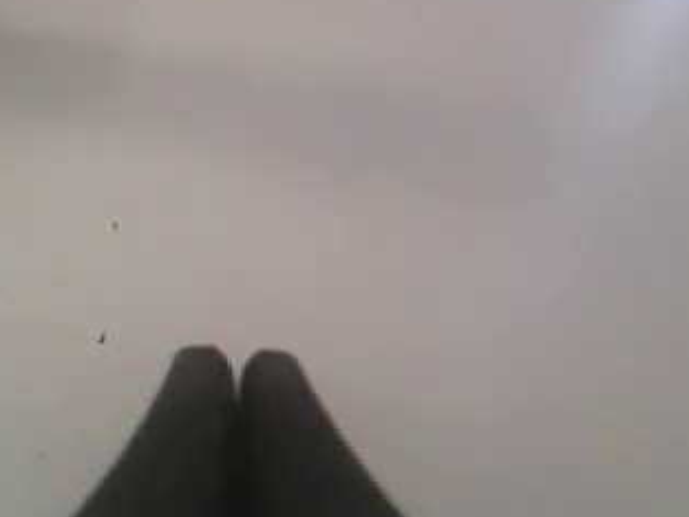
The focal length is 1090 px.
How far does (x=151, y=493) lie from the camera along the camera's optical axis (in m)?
0.089

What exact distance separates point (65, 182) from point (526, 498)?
7.60 inches

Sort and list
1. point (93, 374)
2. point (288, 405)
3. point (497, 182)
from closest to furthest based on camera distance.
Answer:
point (288, 405) → point (93, 374) → point (497, 182)

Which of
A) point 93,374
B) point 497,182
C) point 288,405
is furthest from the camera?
point 497,182

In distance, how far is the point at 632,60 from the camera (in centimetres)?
57.3

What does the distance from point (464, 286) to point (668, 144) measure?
6.27 inches

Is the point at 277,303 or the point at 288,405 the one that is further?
the point at 277,303

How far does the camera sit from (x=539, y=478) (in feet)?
1.124

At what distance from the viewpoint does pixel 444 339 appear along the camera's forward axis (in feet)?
1.249

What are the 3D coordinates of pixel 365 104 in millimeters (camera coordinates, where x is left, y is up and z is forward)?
(-10, 68, 490)

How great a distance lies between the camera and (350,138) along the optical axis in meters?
0.466

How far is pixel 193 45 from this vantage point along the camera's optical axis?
0.500m

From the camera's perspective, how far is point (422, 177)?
45.3 cm

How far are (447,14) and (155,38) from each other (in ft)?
0.531

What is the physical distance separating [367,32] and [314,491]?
47.2cm

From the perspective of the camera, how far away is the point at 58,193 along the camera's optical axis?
0.395 meters

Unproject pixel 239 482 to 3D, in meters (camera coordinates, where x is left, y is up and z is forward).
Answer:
(0.010, -0.020, 0.103)

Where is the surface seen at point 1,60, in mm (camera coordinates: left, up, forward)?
(146, 84, 457)

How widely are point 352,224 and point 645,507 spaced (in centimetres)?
14.1

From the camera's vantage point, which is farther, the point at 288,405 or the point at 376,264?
the point at 376,264

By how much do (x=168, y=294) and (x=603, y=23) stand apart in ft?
1.093

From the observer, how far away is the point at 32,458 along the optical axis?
304 mm

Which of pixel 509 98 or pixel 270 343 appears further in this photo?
pixel 509 98
